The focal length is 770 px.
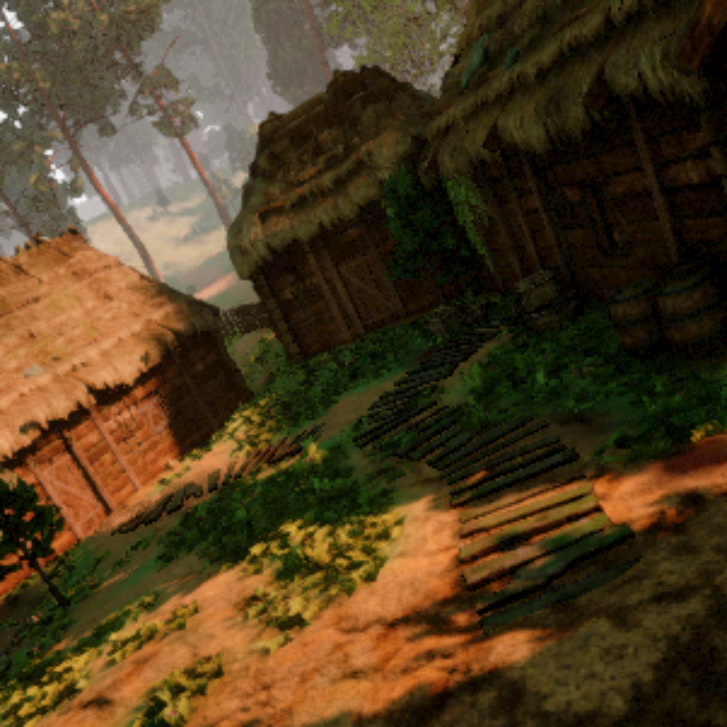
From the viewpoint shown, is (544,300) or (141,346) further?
(141,346)

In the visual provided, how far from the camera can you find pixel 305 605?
8.43 m

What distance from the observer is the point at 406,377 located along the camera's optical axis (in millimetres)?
15968

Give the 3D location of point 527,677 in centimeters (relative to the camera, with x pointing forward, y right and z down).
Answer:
(535, 120, 228)

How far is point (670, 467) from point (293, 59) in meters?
84.4

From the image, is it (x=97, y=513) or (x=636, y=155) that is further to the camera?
(x=97, y=513)

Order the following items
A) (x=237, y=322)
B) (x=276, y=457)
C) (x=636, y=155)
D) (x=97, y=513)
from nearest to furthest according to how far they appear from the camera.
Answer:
1. (x=636, y=155)
2. (x=276, y=457)
3. (x=97, y=513)
4. (x=237, y=322)

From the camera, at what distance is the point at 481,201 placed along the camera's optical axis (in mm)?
18236

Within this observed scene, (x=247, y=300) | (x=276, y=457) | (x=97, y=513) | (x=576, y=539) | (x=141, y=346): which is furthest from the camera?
(x=247, y=300)

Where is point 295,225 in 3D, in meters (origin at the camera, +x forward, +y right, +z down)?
(22.40, -1.91, -3.59)

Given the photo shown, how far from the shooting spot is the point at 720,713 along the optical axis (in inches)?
172

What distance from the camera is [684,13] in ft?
30.5

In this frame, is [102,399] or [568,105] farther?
[102,399]

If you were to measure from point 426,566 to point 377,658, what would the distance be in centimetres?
151

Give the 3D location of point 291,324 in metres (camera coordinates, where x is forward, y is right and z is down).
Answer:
(24.19, -2.25, -1.01)

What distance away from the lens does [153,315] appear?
25384 millimetres

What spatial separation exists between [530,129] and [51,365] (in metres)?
14.9

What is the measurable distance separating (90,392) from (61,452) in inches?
74.9

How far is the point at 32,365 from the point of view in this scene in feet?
71.6

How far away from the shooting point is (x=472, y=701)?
5410mm

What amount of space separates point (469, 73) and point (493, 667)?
1416 centimetres

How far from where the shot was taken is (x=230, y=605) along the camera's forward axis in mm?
9373

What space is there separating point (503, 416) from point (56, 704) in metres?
7.31
